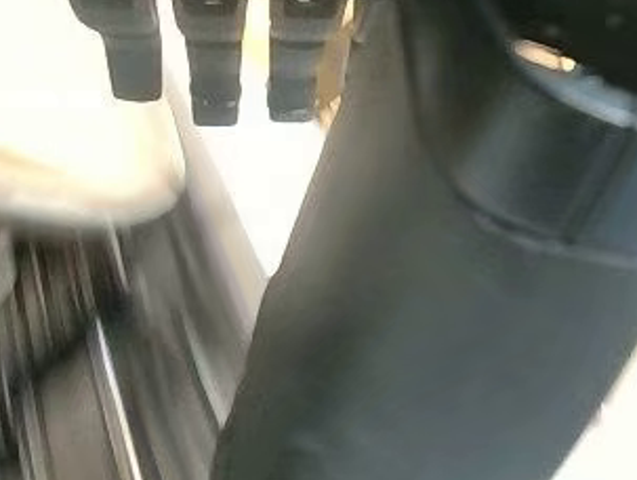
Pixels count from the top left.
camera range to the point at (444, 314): 5 cm
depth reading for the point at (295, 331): 6 cm
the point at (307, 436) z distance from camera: 7 cm
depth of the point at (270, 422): 7 cm
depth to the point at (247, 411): 7 cm
